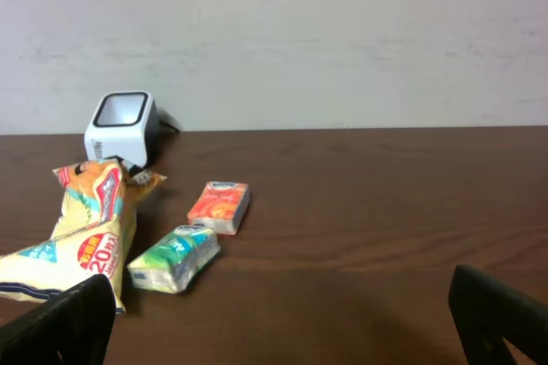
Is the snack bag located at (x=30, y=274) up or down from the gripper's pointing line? Down
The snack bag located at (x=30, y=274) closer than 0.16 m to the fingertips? No
